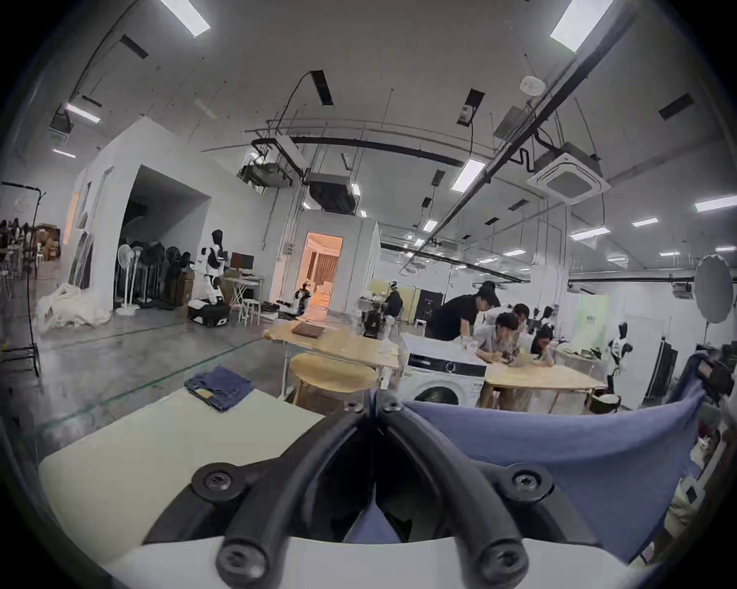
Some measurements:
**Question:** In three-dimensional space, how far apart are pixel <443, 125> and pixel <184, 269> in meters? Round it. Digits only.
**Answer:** 6.7

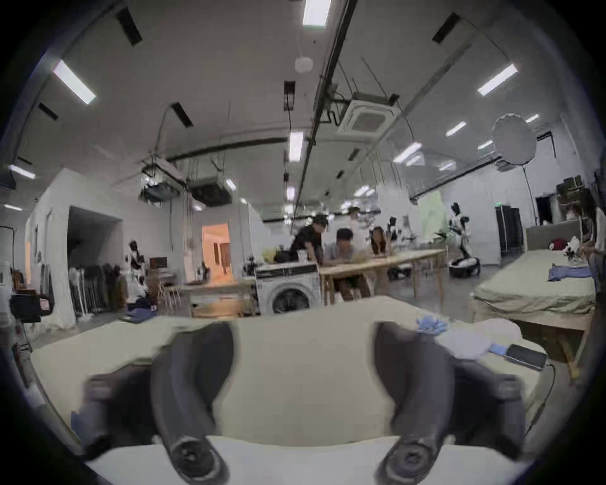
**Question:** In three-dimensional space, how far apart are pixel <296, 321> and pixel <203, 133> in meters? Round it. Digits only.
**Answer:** 6.6

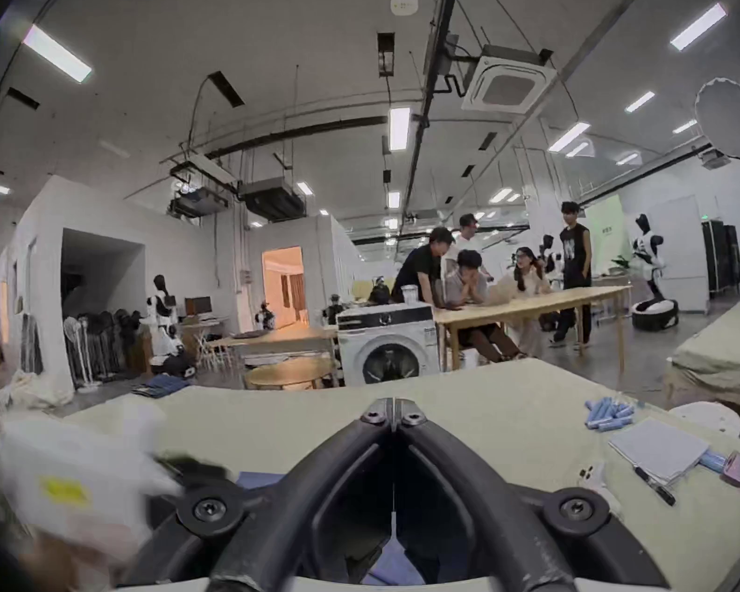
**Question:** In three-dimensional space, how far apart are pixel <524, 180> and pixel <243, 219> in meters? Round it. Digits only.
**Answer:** 7.6

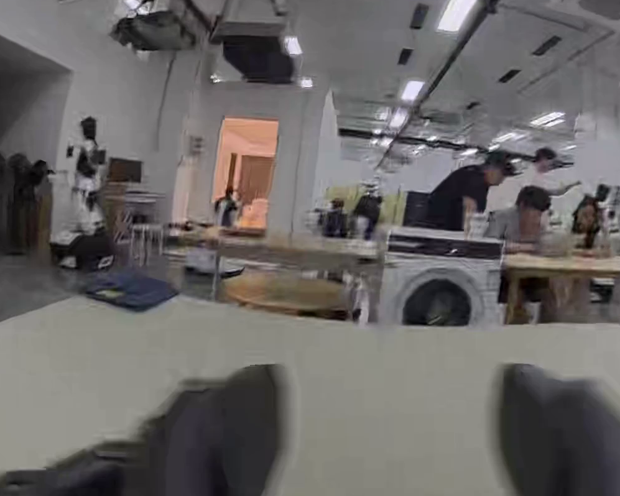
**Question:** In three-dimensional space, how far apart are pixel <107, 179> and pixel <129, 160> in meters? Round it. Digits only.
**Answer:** 0.5

